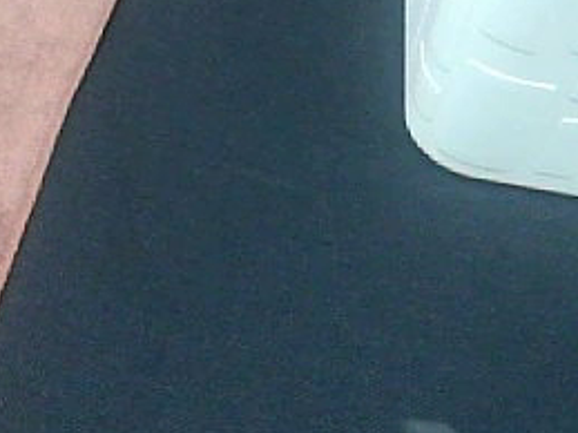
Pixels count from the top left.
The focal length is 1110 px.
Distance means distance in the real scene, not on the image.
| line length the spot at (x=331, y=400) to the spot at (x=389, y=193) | 11 centimeters |
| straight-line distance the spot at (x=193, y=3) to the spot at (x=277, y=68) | 6 centimeters |
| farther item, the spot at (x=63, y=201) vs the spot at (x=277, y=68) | the spot at (x=277, y=68) |
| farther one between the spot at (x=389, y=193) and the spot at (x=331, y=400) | the spot at (x=389, y=193) |
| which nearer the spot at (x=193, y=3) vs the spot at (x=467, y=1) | the spot at (x=467, y=1) |
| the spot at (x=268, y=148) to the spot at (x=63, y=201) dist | 10 centimeters |
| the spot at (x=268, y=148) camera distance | 50 centimeters |
